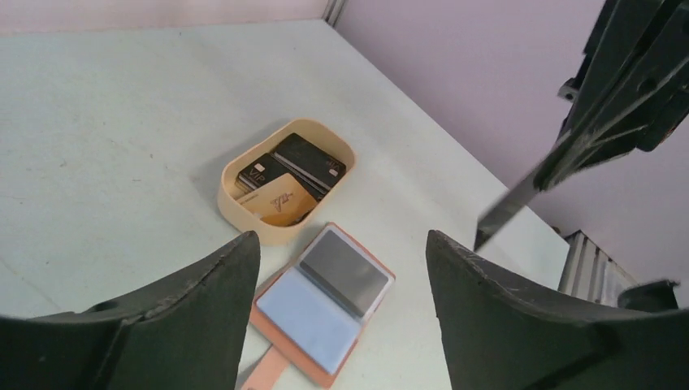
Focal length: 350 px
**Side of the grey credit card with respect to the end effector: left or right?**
Left

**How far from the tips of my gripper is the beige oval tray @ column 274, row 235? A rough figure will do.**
Approx. 9 inches

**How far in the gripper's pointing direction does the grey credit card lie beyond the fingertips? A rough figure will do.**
Approx. 4 inches

